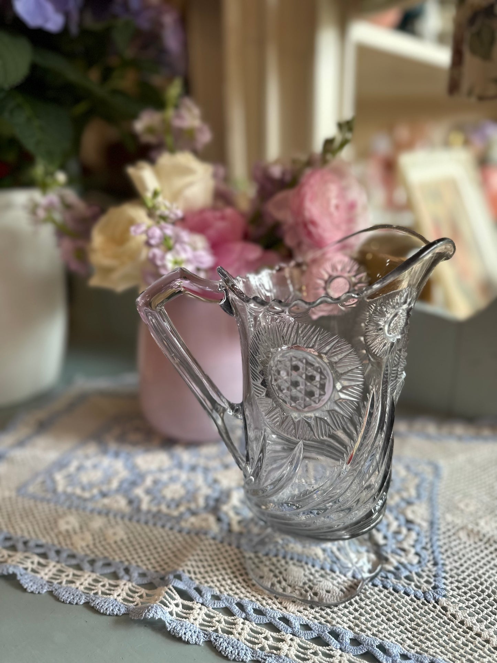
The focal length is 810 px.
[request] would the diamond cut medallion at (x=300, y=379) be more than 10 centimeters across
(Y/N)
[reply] N
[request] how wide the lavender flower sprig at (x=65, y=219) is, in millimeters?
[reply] approx. 49 millimeters
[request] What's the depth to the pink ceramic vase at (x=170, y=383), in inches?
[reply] approx. 23.8 inches
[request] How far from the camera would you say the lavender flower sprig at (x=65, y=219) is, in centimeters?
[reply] approx. 61.4 centimeters
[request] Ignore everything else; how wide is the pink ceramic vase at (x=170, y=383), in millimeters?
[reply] approx. 104 millimeters
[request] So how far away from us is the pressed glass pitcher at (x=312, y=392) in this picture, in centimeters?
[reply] approx. 45.3 centimeters
